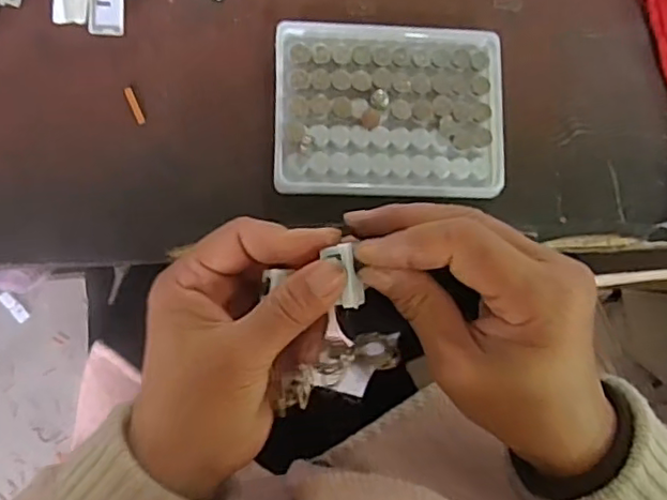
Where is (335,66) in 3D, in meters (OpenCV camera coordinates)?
(0.000, -0.104, 0.364)

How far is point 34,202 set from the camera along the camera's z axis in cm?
34.5

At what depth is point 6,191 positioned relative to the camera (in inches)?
13.44

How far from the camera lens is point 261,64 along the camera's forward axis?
1.240 ft

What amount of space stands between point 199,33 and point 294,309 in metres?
0.19

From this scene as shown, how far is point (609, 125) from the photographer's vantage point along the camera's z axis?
0.40m

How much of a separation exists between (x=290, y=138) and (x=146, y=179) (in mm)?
86

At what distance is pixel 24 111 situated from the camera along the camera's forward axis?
348 millimetres

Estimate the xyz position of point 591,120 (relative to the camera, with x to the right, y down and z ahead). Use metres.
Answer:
(0.153, -0.079, 0.403)

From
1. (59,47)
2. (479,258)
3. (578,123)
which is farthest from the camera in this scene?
(578,123)

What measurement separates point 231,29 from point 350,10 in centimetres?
7.3

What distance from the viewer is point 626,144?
40.8cm

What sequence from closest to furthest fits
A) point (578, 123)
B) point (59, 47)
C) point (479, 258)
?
point (479, 258) → point (59, 47) → point (578, 123)

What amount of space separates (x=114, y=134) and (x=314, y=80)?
0.12 metres

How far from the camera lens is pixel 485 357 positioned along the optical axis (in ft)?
0.87

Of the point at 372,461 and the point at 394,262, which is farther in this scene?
the point at 372,461

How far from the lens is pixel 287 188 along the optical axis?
14.23 inches

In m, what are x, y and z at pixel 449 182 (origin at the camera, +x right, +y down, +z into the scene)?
(0.064, -0.039, 0.373)

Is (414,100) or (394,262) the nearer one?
(394,262)

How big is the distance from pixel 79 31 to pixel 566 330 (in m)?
0.30

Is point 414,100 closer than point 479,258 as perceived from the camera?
No

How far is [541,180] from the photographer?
1.308ft

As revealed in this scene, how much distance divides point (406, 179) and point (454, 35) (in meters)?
0.09
